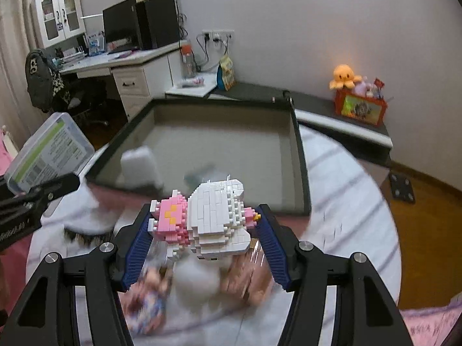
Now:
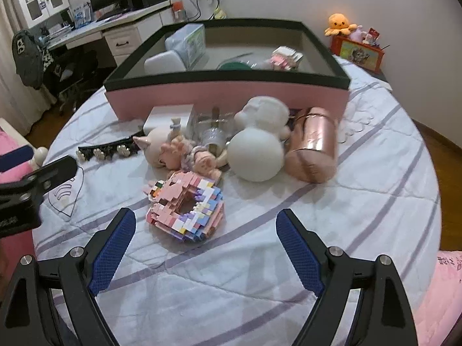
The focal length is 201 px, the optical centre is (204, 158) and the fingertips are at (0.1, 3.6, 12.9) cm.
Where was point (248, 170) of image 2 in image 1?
[188, 288]
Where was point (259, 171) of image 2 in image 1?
[196, 291]
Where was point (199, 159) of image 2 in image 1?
[147, 281]
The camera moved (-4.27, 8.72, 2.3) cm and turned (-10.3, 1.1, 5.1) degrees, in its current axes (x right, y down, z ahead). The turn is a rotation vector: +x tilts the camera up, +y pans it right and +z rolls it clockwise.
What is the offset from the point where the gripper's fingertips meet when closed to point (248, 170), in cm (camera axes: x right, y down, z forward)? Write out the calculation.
Match in image 1: (188, 288)
Lens distortion: too large to triangulate
Estimated depth ≈ 15.3 cm
Right of the camera = (x − centre x) × depth / focal length = (248 − 204) × 15.3 / 201 = 3.3 cm
Down from the camera = (y − centre y) × depth / focal length = (170 − 158) × 15.3 / 201 = 0.9 cm
Offset = (right, down, depth) − fingertips = (3.3, 0.9, 15.3) − (0.1, 3.6, 12.9) = (3.2, -2.7, 2.4) cm
Would closing now pinch that exact spot? no
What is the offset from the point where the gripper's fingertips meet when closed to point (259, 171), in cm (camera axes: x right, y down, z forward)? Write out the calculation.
Match in image 1: (196, 291)
Lens distortion: too large to triangulate
Estimated depth ≈ 15.0 cm
Right of the camera = (x − centre x) × depth / focal length = (259 − 204) × 15.0 / 201 = 4.1 cm
Down from the camera = (y − centre y) × depth / focal length = (171 − 158) × 15.0 / 201 = 1.0 cm
Offset = (right, down, depth) − fingertips = (4.1, 1.0, 15.0) − (0.1, 3.6, 12.9) = (4.0, -2.6, 2.1) cm
Would closing now pinch that exact spot? no
